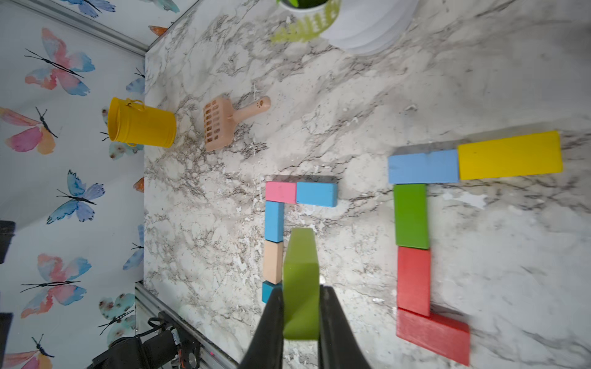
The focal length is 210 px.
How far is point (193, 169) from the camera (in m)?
0.484
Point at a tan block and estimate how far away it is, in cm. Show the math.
Position in the image: (274, 249)
Edge pixels: (271, 282), (273, 242)
Apparent span = √((273 − 271)² + (282 − 242)²) = 40 px
Physical span ≈ 6.0 cm
Depth = focal length × physical span ÷ apparent span = 210 × 6.0 ÷ 40 = 31.5 cm
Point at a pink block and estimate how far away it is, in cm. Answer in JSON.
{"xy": [280, 191], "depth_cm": 31.1}
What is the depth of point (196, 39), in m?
0.480
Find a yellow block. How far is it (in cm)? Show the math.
Position in the image: (522, 155)
Edge pixels: (507, 138), (511, 176)
Apparent span = √((511 − 507)² + (176 − 138)²) = 38 px
Physical span ≈ 3.0 cm
Depth = focal length × physical span ÷ apparent span = 210 × 3.0 ÷ 38 = 16.6 cm
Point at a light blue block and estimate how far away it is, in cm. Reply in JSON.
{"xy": [274, 208], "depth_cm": 31.9}
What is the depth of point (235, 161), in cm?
39.5
